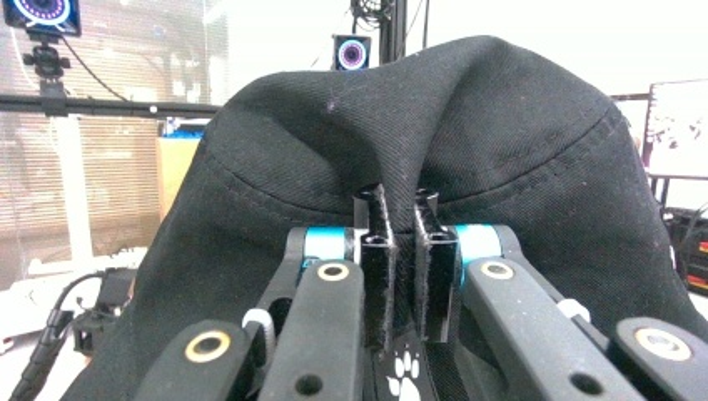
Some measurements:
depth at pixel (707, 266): 85in
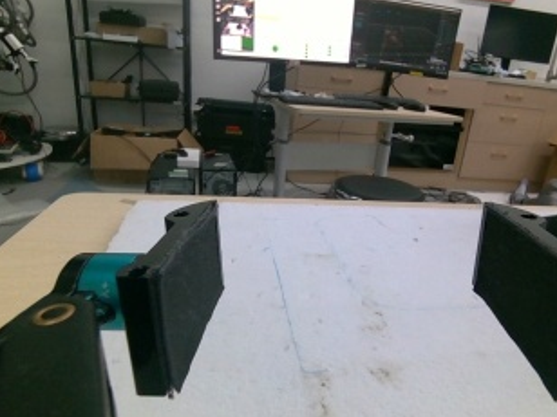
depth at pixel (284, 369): 8in
